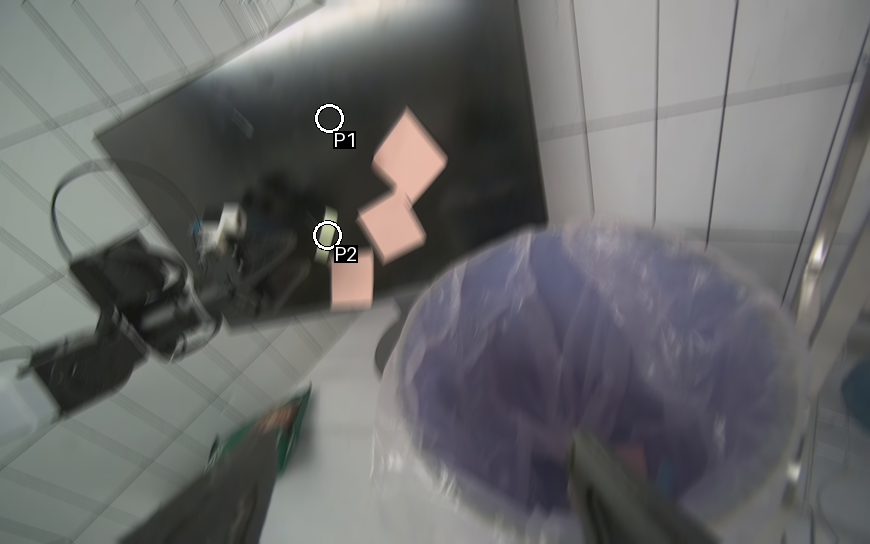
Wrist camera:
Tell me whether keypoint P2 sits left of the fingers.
yes
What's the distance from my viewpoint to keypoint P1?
15.1 inches or so.
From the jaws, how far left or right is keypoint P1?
4.8 inches to the left.
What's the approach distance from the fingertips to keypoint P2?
15.0 inches ahead.
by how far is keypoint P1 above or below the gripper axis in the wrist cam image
Nudge it 3.1 inches up.
